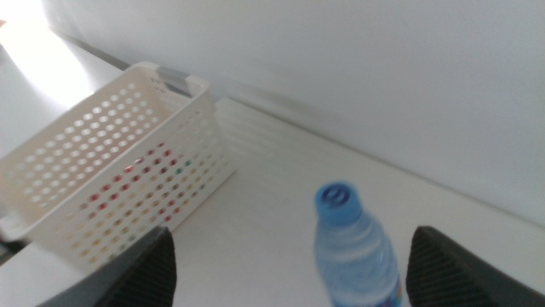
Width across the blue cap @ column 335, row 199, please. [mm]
32 mm.
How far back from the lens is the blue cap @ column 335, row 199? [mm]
281 mm.
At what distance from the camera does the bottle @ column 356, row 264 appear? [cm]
27.3 cm.
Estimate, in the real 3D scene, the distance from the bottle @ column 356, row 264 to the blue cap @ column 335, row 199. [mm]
47 mm.
